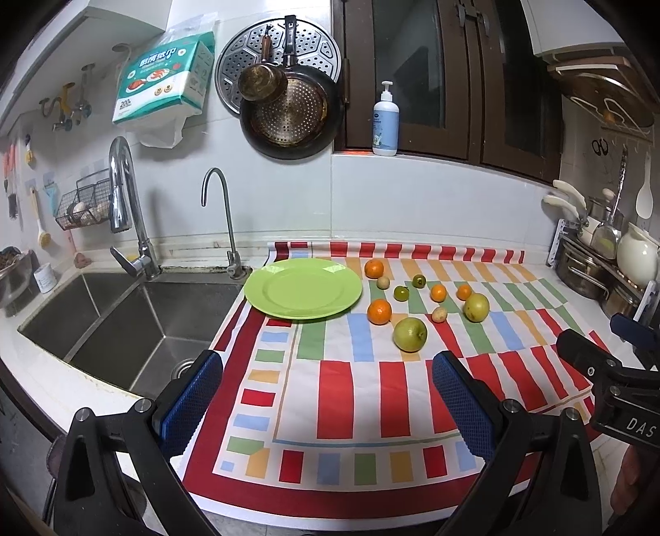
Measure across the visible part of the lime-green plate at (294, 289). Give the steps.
Real size ≈ 21.8 cm
Endpoints: (243, 289), (361, 289)
Size in the image = 361 - 243 = 118 px
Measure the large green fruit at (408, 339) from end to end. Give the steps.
Real size ≈ 4.9 cm
Endpoints: (406, 352), (413, 317)
Size in the image = √((413 - 406)² + (352 - 317)²) = 36 px
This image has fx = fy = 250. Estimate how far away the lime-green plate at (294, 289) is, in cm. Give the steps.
Distance from the camera = focal length · real size / size in the image = 250 · 21.8 / 118 = 46.2 cm
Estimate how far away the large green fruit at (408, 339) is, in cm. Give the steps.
Distance from the camera = focal length · real size / size in the image = 250 · 4.9 / 36 = 34.0 cm
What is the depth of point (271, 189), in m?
0.566
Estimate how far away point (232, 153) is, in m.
0.519
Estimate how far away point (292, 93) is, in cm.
40.9
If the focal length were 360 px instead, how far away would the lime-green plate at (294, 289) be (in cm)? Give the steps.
Distance from the camera = focal length · real size / size in the image = 360 · 21.8 / 118 = 66.5 cm
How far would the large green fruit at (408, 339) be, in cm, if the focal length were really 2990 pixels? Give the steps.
Distance from the camera = focal length · real size / size in the image = 2990 · 4.9 / 36 = 407.0 cm
